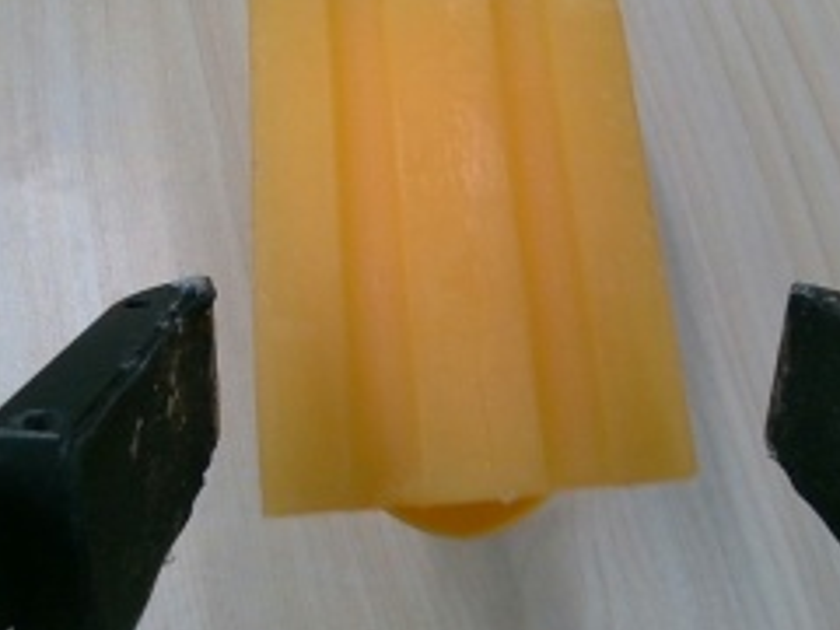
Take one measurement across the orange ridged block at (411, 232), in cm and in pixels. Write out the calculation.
Real size ≈ 7.0 cm
Endpoints: (255, 238), (657, 225)
Apparent size = √((657 − 255)² + (238 − 225)²) = 402 px
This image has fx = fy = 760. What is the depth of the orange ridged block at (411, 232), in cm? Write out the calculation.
Depth = focal length × real size ÷ apparent size = 760 × 7.0 ÷ 402 = 13.2 cm
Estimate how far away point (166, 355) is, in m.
0.080
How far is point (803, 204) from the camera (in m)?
0.230
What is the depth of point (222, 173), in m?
0.221
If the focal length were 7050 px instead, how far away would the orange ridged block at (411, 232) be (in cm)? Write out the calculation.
Depth = focal length × real size ÷ apparent size = 7050 × 7.0 ÷ 402 = 122.8 cm
